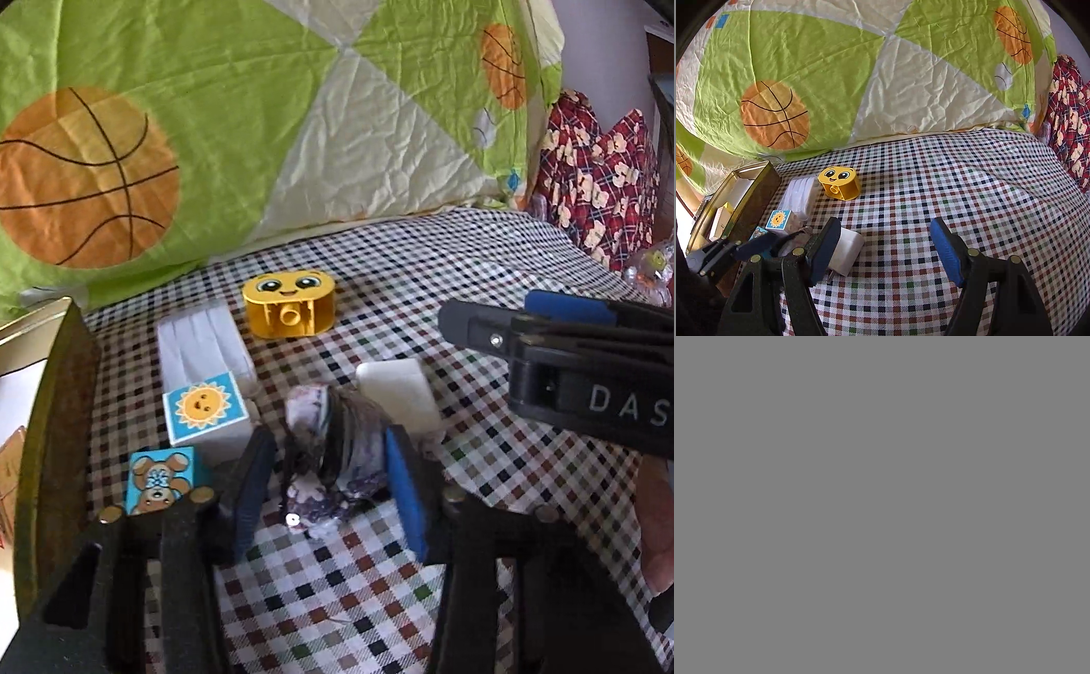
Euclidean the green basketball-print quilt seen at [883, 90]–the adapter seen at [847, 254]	24.3 cm.
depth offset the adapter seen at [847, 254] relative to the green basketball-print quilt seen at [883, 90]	-9.9 cm.
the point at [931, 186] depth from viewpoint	21.5 cm.
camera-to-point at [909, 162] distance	25.9 cm.
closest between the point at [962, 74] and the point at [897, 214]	The point at [897, 214].
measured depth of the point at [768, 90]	19.3 cm.
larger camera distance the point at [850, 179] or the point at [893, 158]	The point at [893, 158].
